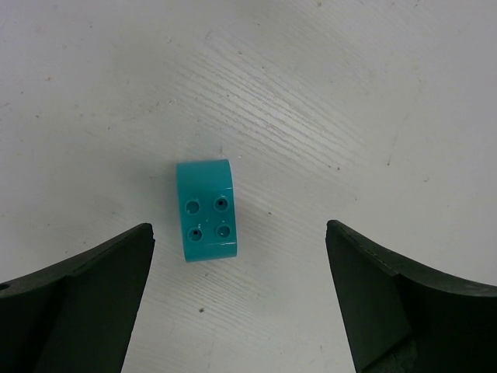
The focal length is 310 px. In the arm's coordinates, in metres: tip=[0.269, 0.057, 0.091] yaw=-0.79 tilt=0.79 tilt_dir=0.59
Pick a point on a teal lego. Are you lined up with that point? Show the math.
Teal lego: at (206, 197)
Going straight down, the gripper lands at: (231, 216)
Gap right in the image ≈ -0.015 m
Gap up in the image ≈ 0.012 m
Image right, in the arm's axes = (cos(yaw), sin(yaw)) = (cos(-0.79), sin(-0.79)) = (0.704, -0.710)
Image up, in the arm's axes = (-sin(yaw), cos(yaw)) = (0.710, 0.704)
Move = gap right × image right + gap up × image up = -0.015 × (0.704, -0.710) + 0.012 × (0.710, 0.704) = (-0.002, 0.019) m
New position = tip + move = (0.269, 0.057) + (-0.002, 0.019) = (0.267, 0.076) m
Distance to move = √((-0.002)² + 0.019²) = 0.019 m
Lined up (within 0.02 m)? 0.019 < 0.02, so yes
